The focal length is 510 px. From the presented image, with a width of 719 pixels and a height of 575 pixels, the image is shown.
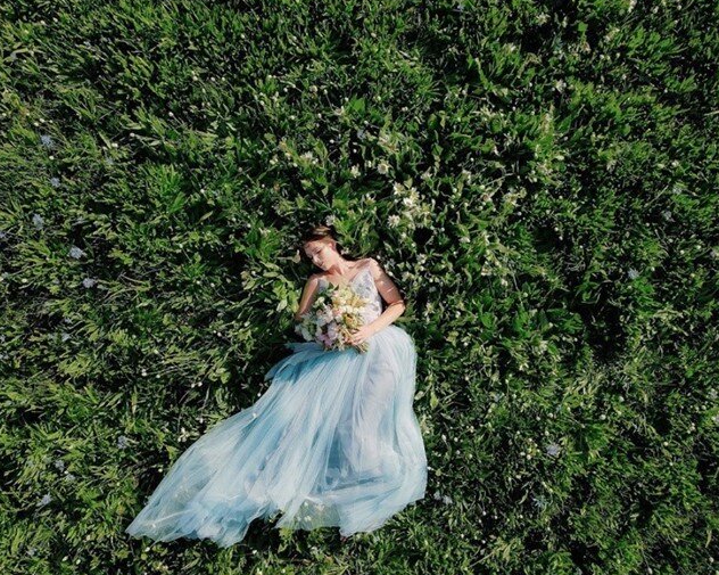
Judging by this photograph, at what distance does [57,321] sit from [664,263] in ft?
14.7

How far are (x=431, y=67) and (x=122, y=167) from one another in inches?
92.9

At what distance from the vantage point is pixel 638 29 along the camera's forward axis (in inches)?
147

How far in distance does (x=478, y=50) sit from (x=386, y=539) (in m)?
3.56

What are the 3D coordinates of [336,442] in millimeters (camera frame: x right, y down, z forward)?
(-163, 1074, 3504)

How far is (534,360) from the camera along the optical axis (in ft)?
12.2

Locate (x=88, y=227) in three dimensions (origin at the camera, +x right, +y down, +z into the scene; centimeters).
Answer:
(-194, -43, 360)

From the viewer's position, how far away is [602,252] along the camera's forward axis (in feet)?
12.3

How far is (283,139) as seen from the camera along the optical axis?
3644 mm

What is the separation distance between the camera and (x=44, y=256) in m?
3.60

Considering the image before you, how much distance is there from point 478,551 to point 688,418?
1.84 metres

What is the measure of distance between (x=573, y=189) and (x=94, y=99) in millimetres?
3525

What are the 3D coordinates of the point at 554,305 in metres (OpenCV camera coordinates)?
(1.44, 0.14, 3.81)

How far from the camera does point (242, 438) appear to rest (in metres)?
3.50

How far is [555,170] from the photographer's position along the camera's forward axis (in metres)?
3.73

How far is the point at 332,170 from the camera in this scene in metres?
3.71

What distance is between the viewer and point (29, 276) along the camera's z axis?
3586 mm

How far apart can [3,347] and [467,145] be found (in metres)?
3.60
